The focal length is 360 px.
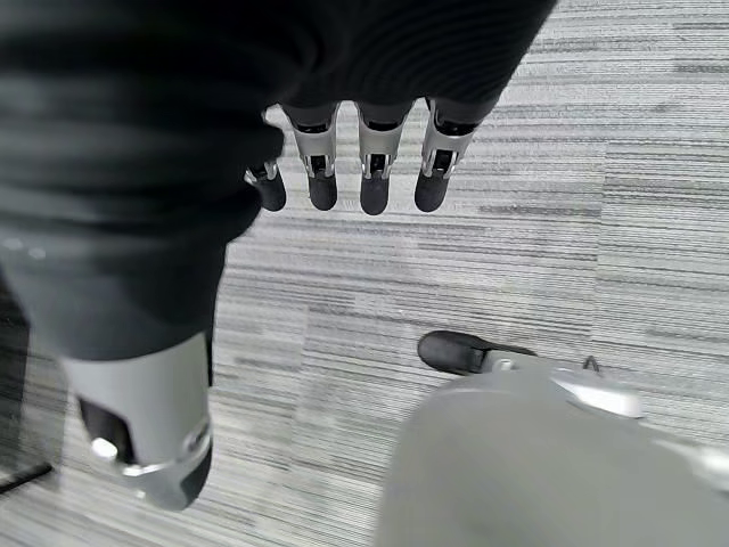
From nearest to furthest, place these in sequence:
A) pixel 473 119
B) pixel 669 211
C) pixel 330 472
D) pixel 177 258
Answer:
pixel 177 258, pixel 473 119, pixel 669 211, pixel 330 472

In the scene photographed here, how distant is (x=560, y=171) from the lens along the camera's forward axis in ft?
1.846

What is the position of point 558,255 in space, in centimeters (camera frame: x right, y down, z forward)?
(32.6, -5.3, 55.8)

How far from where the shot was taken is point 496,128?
588 millimetres

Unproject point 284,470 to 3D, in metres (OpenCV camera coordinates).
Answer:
(-0.116, 0.331, 0.664)

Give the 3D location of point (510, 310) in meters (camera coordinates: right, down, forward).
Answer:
(0.259, 0.032, 0.572)

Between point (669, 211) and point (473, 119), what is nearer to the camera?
point (473, 119)

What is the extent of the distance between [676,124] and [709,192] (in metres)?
0.109

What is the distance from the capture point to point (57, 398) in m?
0.829

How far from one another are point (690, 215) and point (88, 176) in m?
0.713

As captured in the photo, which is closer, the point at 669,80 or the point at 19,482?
the point at 669,80

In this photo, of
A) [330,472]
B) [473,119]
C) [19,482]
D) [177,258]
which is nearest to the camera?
[177,258]

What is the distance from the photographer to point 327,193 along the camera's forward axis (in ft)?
0.573

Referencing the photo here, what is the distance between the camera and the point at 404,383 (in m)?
0.611

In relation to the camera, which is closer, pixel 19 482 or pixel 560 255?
pixel 560 255

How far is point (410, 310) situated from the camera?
612 millimetres

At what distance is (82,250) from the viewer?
0.055 m

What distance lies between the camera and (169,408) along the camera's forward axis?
73 millimetres

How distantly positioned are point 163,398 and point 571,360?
61.4cm

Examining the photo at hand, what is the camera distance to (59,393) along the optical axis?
2.713 ft

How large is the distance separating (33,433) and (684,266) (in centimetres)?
132.2

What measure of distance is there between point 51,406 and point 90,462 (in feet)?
0.545

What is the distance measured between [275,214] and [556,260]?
1.601ft
